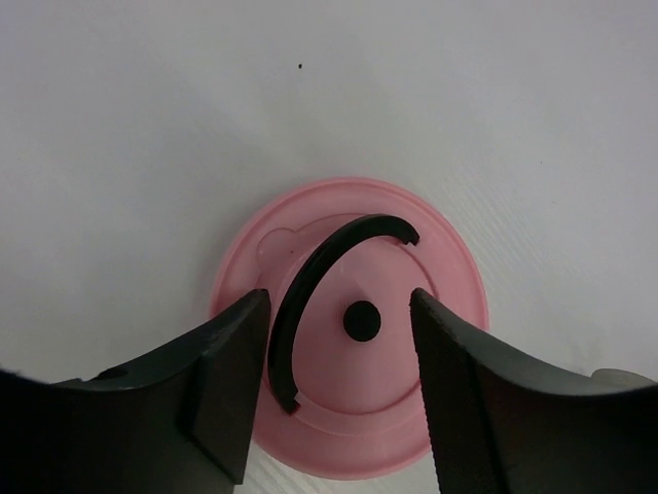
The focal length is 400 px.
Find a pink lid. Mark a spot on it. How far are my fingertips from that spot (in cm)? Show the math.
Where the fingertips would meet: pixel (336, 299), depth ~ 14.9 cm
Pink lid: pixel (357, 426), depth ~ 15.5 cm
Ahead = object depth - fingertip depth = 15.5 - 14.9 = 0.6 cm
Right of the fingertips ~ 0.8 cm
Down from the fingertips ~ 5.0 cm
Total distance = sqrt(ahead**2 + right**2 + down**2) = sqrt(0.6**2 + 0.8**2 + 5.0**2) = 5.1 cm
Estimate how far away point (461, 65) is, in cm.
21.7
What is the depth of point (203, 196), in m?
0.168
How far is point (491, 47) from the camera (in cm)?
22.5
